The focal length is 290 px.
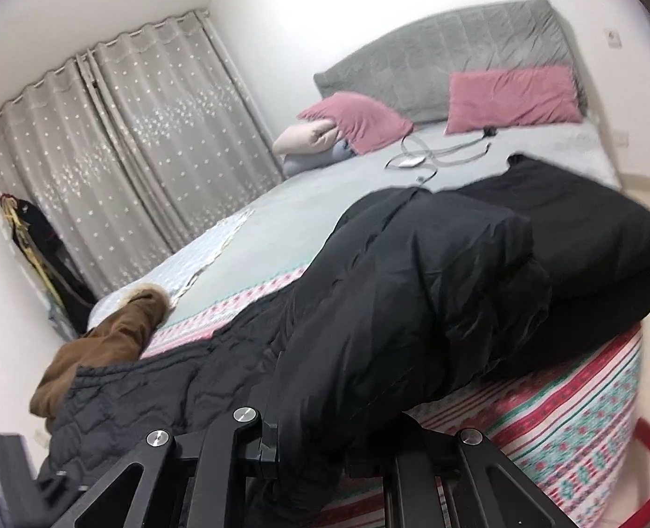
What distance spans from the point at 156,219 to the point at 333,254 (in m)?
2.593

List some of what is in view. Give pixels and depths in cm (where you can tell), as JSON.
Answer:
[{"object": "cable", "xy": [431, 154]}, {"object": "folded black garment", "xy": [594, 238]}, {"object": "hood", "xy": [114, 336], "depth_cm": 53.2}, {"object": "patterned bedspread", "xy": [571, 424]}]

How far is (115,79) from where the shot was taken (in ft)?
5.692

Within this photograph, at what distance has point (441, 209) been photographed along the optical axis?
82mm

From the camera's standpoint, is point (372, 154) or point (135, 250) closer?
point (372, 154)

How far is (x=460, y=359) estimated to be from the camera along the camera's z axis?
0.223 feet

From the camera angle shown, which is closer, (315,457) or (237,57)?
(315,457)

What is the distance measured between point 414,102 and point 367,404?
1.996 metres

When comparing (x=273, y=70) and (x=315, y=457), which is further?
(x=273, y=70)

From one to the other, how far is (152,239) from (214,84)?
66.57 inches

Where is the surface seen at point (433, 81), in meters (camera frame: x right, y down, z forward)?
(0.682, -1.155, 1.459)

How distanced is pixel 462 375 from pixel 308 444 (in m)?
0.047

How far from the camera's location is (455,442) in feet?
0.209

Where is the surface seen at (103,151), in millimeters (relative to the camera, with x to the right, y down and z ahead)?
(-1883, -1022, 1806)

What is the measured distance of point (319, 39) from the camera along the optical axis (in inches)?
73.24

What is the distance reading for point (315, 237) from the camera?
0.740 meters

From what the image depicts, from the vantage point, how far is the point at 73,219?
5.578 ft

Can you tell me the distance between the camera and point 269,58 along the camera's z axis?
2277mm
